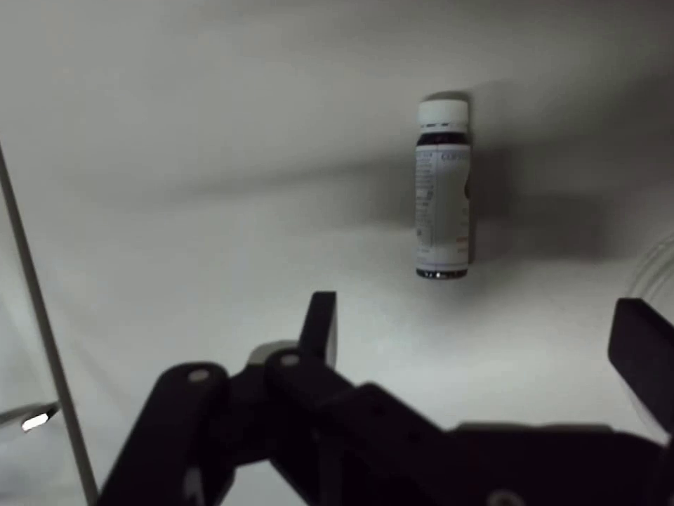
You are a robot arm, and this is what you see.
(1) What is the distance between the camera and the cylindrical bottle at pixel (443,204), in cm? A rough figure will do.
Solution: 23 cm
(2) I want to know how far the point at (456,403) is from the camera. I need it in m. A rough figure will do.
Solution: 0.26 m
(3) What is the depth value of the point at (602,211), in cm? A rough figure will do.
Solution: 23 cm
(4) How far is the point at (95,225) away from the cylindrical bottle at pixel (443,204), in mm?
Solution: 187 mm
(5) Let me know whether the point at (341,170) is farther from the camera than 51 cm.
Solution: No
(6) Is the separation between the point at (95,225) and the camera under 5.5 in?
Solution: No
